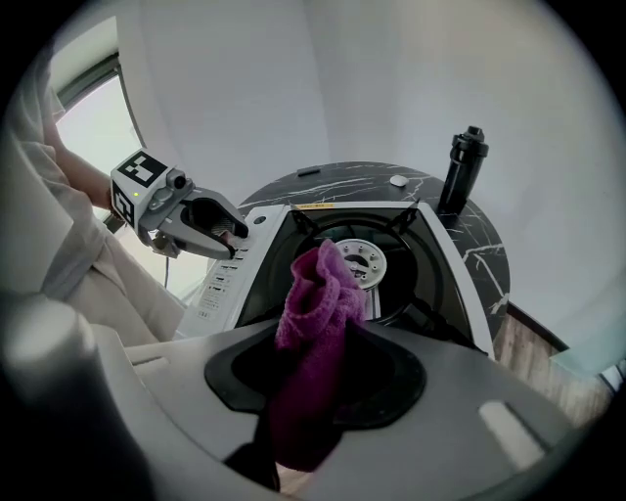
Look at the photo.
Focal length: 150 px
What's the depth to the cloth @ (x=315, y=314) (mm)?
74 millimeters.

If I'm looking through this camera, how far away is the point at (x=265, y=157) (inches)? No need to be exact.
29 inches.

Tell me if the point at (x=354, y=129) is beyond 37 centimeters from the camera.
Yes.

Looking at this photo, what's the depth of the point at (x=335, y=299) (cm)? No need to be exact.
8 centimeters.

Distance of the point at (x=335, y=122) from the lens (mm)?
826 millimeters.

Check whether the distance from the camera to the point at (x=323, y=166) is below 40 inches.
Yes.

